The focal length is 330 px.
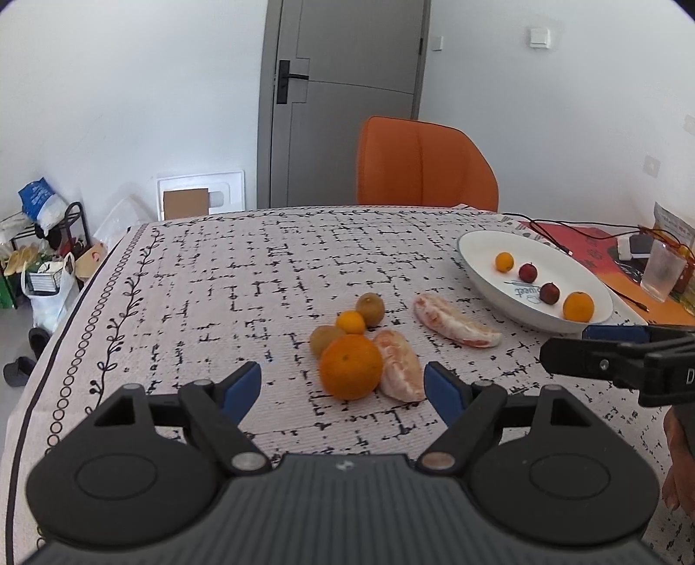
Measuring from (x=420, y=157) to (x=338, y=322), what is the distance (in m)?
0.73

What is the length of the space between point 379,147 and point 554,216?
27.46 inches

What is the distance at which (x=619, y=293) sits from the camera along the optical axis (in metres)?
0.39

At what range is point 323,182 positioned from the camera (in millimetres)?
1701

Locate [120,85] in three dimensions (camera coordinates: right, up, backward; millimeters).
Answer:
(-1100, 1002, -1058)

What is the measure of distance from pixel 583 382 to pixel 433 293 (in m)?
0.18

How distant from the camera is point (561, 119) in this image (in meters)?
0.81

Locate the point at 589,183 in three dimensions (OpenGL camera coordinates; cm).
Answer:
(78.8, 34.2, -77.8)

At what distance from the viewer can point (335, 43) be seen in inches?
51.16

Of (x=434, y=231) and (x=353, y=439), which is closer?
(x=353, y=439)

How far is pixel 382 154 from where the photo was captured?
2.401 ft

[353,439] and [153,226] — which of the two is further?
[153,226]

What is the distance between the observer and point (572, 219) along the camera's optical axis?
2.868ft

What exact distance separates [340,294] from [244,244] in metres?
0.15

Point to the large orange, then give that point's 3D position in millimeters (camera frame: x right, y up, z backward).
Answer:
(351,367), at (4, -47, -191)

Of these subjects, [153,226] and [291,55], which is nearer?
[153,226]

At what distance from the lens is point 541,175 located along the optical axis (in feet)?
3.18

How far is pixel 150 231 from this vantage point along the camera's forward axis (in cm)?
39.8
